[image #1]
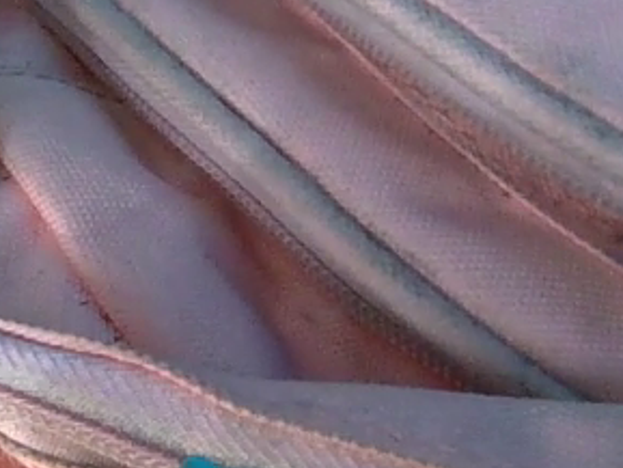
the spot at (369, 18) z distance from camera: 9 centimeters
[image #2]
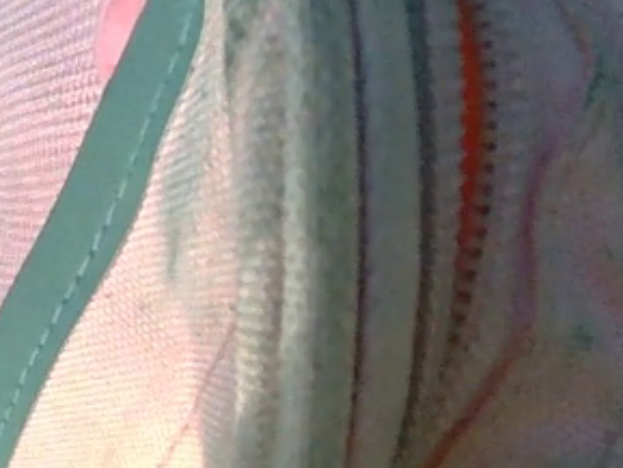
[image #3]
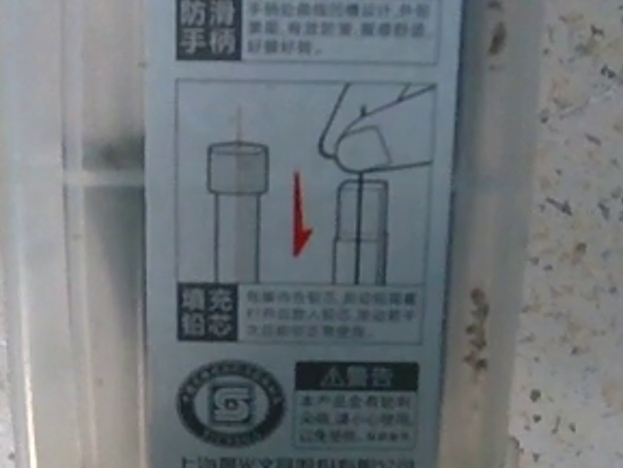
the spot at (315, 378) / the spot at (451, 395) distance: 1 centimeter
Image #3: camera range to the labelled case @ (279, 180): 6 centimeters
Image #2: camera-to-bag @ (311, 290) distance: 6 centimeters
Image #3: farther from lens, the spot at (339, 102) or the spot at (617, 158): The spot at (617, 158)
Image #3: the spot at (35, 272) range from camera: 7 centimeters
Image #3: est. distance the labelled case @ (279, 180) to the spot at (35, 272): 2 centimeters
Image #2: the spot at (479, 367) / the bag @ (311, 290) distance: 2 centimeters
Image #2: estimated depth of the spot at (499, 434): 8 centimeters
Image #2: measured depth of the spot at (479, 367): 7 centimeters
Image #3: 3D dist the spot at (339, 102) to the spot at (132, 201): 2 centimeters
